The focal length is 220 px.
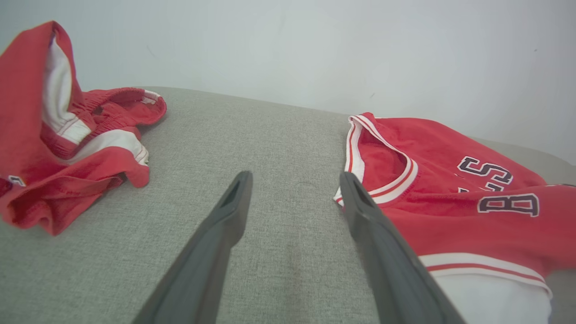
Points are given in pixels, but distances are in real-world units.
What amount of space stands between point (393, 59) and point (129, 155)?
60.2 centimetres

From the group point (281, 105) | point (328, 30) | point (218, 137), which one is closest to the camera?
point (218, 137)

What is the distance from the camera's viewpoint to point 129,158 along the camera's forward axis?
0.640ft

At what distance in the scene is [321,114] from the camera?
0.406 m

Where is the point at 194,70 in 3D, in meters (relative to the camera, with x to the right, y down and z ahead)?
(-0.242, -0.263, 0.556)

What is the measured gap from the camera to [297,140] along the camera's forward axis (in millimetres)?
301

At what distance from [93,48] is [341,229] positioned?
2.389ft

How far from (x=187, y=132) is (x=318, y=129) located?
0.188 metres

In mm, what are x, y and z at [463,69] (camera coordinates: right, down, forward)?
(461, -269, 549)

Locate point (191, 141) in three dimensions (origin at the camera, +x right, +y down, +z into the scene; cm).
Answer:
(-11.8, -3.7, 26.5)

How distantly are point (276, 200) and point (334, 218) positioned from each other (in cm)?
5.7

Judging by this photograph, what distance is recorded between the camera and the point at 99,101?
248 mm

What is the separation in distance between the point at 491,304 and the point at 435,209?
8.7 cm

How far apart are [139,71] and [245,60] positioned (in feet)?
0.933

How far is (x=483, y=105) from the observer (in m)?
0.604

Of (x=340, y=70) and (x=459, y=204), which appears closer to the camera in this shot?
(x=459, y=204)

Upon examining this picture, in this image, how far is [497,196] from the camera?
20.5cm

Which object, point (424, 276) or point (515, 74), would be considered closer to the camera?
point (424, 276)

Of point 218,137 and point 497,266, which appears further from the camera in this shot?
point 218,137

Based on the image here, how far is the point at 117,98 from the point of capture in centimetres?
26.9

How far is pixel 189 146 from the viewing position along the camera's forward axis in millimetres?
257

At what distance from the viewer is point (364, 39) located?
1.687ft

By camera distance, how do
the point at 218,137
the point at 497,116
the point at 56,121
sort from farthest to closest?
the point at 497,116
the point at 218,137
the point at 56,121
